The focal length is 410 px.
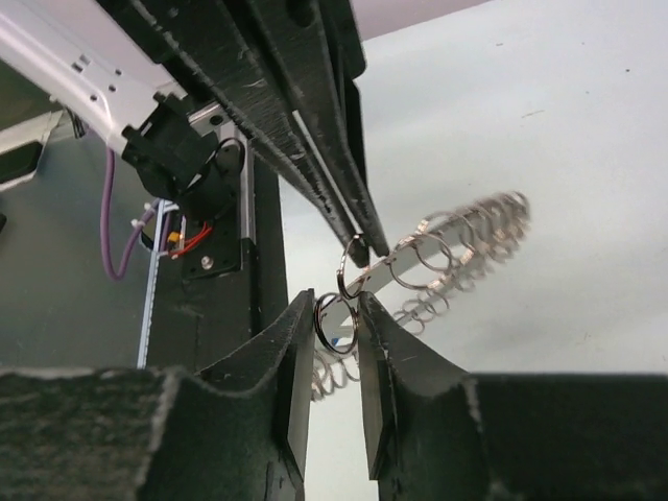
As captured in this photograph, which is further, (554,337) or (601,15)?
(601,15)

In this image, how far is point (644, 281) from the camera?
34.7 cm

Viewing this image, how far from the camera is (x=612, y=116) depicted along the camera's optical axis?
43.9 centimetres

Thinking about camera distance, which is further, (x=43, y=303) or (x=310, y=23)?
(x=43, y=303)

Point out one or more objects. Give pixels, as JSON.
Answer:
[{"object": "band", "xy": [438, 245]}]

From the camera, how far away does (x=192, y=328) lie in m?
0.431

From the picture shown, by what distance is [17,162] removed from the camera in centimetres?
66.9

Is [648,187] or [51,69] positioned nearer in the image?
[51,69]

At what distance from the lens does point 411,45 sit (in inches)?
22.99

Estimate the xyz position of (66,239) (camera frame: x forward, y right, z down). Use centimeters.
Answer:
(56.1, -37.8, -1.9)

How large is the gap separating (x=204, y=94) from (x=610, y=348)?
1.148 ft

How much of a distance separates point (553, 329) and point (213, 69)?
1.110 feet

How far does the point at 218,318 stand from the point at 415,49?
45.4 cm

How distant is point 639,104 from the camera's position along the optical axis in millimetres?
437

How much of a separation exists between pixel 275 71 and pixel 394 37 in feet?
1.837

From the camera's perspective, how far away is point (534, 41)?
0.525 m

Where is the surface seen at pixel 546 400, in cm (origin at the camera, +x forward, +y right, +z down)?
(3.3, 1.7, 1.2)

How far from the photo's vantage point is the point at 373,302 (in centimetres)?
12.7
